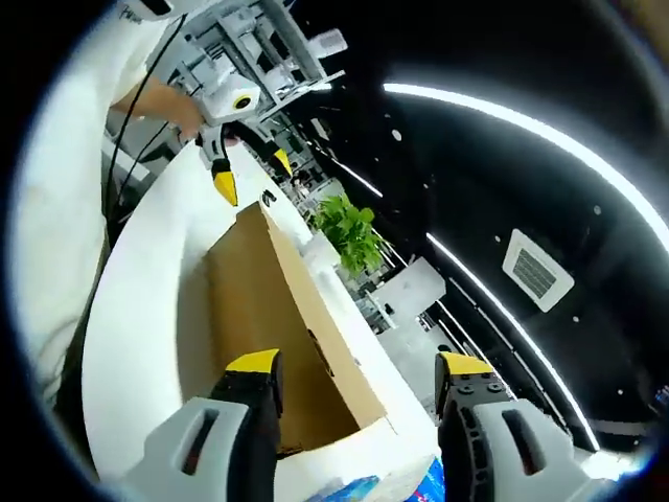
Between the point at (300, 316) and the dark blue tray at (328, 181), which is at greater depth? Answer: No dark blue tray in view, so I can't say.
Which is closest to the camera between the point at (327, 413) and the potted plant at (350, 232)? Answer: The point at (327, 413).
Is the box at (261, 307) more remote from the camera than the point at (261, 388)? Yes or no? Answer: Yes.
